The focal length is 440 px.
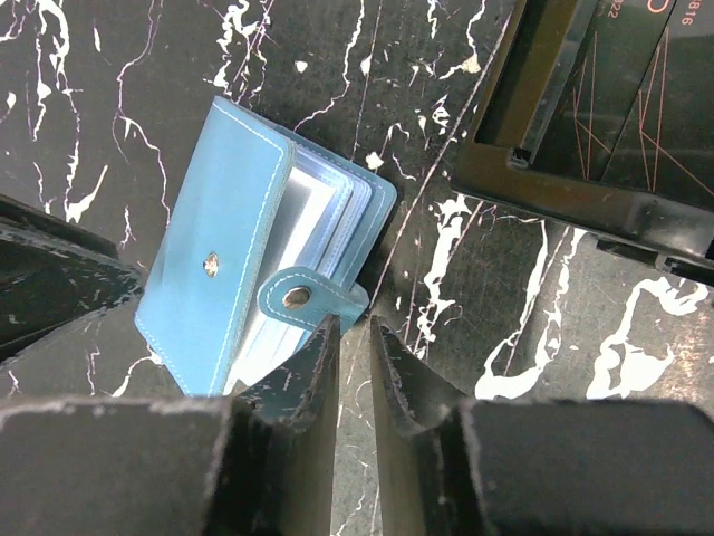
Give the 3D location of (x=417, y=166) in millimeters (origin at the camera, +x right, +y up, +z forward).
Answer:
(22, 41, 168)

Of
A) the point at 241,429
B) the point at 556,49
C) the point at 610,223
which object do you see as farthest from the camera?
the point at 556,49

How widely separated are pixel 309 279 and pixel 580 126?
10.4cm

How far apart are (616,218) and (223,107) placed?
132 millimetres

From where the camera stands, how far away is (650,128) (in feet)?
0.449

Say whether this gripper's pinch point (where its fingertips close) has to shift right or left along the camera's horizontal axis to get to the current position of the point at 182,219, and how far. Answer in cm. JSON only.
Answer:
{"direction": "left", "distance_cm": 6.9}

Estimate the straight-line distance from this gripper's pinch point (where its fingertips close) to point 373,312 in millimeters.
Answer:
31

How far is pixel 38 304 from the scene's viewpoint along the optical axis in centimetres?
13.8

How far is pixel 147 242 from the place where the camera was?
8.04 inches

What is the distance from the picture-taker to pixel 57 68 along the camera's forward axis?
0.206m

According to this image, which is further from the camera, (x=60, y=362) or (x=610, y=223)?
(x=60, y=362)

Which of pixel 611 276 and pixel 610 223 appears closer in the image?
pixel 610 223

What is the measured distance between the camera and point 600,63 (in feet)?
0.465

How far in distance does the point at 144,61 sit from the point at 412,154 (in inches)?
5.07

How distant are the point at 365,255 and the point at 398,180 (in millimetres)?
33

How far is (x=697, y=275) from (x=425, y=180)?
98 mm

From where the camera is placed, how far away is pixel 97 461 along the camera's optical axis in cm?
3.2

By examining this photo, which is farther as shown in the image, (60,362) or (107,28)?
(60,362)

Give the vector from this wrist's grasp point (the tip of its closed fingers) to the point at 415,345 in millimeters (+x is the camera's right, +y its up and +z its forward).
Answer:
(24, -10, 27)

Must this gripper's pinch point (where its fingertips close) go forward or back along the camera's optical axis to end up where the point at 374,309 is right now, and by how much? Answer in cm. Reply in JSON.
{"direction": "forward", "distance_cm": 3.0}

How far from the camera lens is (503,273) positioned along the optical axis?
0.538ft

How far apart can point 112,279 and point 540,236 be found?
15.5 cm

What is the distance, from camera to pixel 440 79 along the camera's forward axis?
6.36 inches

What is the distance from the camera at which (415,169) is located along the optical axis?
0.551 feet

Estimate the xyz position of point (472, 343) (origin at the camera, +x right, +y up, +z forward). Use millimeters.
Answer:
(43, -28, 170)

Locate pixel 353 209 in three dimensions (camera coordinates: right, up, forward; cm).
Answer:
(-0.3, 2.2, 14.9)

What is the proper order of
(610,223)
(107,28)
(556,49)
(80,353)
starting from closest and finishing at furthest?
(610,223)
(556,49)
(107,28)
(80,353)
